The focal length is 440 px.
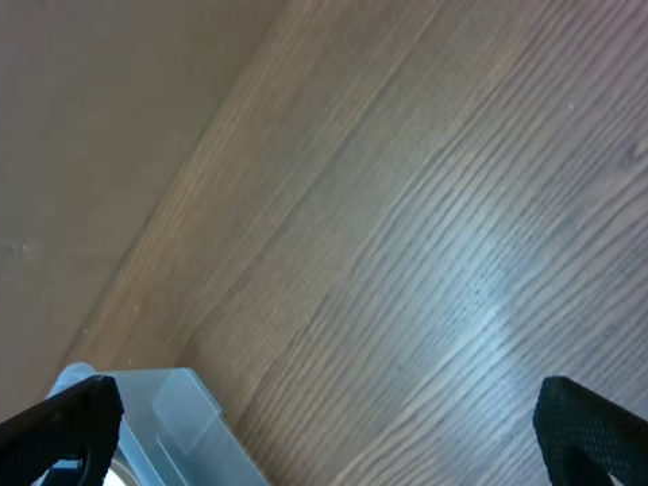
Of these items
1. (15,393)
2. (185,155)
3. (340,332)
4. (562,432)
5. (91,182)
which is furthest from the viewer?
(15,393)

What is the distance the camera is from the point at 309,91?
1.497ft

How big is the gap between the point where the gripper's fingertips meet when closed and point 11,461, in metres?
0.06

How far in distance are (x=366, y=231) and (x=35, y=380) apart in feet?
1.70

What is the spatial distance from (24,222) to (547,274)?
0.50 m

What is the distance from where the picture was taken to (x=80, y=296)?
561 millimetres

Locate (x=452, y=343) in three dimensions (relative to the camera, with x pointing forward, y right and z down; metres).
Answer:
(0.367, 0.108, 0.084)

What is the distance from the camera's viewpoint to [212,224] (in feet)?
1.65

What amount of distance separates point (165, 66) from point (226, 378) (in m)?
0.33

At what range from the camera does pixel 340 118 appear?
0.44 meters

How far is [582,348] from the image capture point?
0.32 meters

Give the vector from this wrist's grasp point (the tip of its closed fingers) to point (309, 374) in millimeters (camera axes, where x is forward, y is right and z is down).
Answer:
(333, -13, 94)

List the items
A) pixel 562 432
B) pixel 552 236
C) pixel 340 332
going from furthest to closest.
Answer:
pixel 340 332 > pixel 552 236 > pixel 562 432

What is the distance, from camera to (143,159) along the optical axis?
0.49 metres

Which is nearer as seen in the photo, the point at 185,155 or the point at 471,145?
the point at 471,145

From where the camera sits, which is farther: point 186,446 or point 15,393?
point 15,393

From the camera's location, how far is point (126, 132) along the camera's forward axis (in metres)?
0.46

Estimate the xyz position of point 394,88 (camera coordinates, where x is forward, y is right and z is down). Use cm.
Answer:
(41.2, 6.7, -14.6)

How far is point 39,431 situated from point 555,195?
359 millimetres

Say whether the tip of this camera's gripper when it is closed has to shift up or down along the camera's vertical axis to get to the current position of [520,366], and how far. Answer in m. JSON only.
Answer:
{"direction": "down", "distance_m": 0.062}

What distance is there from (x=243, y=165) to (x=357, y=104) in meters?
0.14

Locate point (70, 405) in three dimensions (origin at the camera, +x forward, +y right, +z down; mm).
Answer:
(78, -46, 29)

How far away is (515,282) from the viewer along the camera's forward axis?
0.35 meters

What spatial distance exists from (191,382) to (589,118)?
461 mm

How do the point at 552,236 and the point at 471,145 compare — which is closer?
the point at 552,236

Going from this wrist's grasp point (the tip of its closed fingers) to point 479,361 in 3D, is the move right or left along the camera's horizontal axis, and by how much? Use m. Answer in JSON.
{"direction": "right", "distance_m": 0.127}

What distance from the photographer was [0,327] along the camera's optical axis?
509 mm
